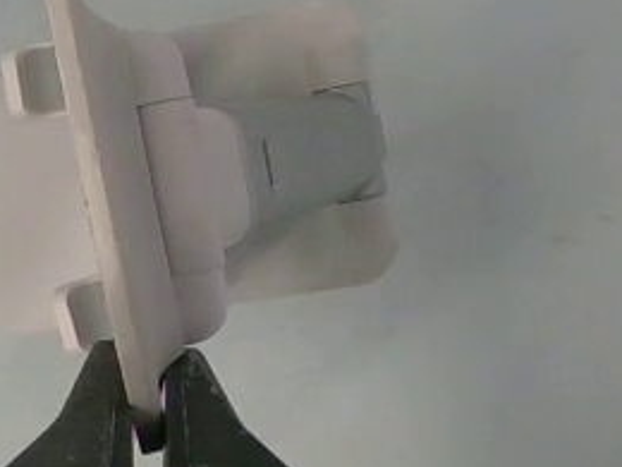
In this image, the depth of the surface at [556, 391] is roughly 31.7 cm.
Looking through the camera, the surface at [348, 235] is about 23.3 cm away.
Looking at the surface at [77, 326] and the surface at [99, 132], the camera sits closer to the surface at [99, 132].
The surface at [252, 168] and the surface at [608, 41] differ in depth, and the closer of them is the surface at [252, 168].
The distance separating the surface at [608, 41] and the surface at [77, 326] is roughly 23.4 cm.
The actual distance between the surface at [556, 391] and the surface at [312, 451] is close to 8.3 cm.
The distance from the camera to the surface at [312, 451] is 33.1 cm.
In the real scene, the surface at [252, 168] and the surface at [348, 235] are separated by 6.8 cm, point to point.
